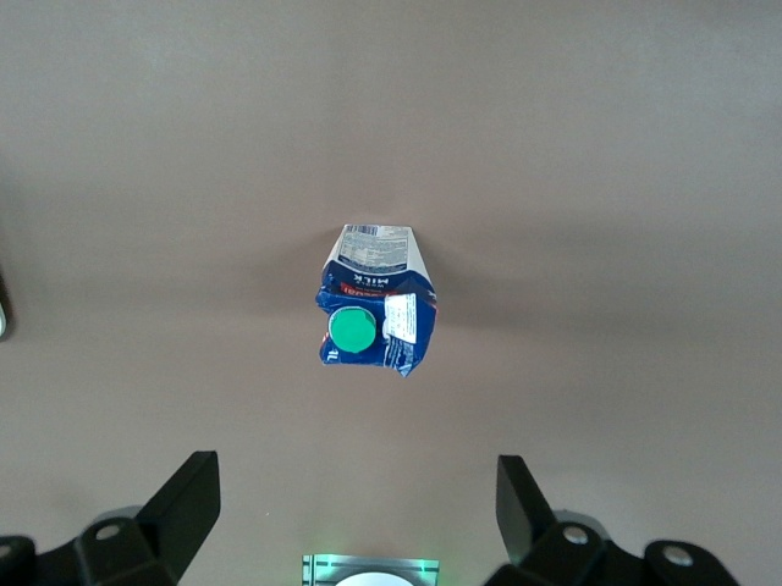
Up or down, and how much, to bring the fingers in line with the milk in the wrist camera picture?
Up by 29 mm
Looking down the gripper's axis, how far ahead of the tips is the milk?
About 169 mm
